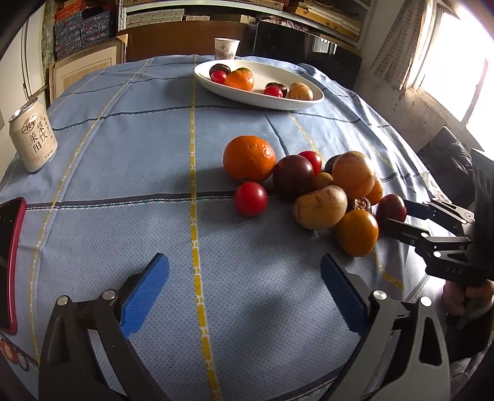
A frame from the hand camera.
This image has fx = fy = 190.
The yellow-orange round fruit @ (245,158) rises 4.0 cm from the work surface.
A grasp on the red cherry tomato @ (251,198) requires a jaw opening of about 2.6 cm.
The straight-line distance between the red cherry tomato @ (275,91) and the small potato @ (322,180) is 17.7 cm.
